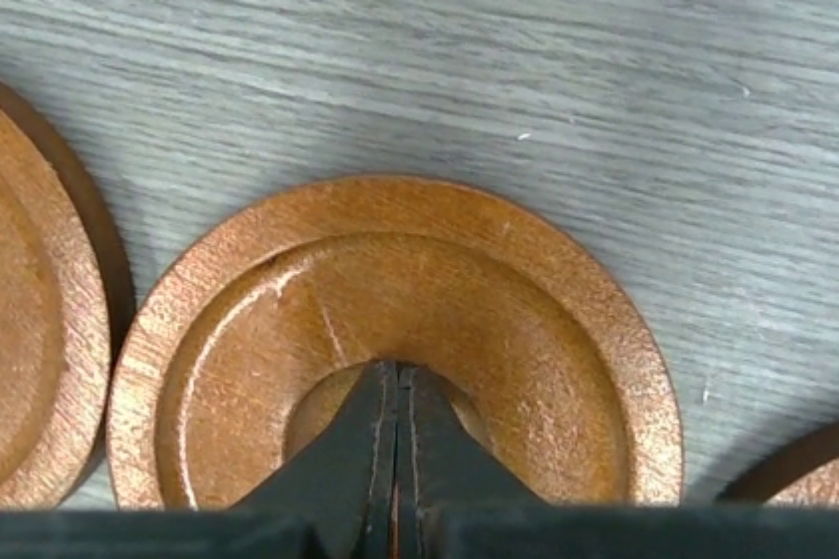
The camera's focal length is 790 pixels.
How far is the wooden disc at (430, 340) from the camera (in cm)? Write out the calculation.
Real span ≈ 9.6 cm
Edge pixels: (125, 343), (649, 339)
Span in pixels = √((649 - 125)² + (343 - 339)²) = 524 px
Depth = focal length · real span / span in pixels = 790 · 9.6 / 524 = 14.5 cm
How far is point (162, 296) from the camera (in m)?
0.145
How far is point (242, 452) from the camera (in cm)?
15.4
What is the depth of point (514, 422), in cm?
14.8
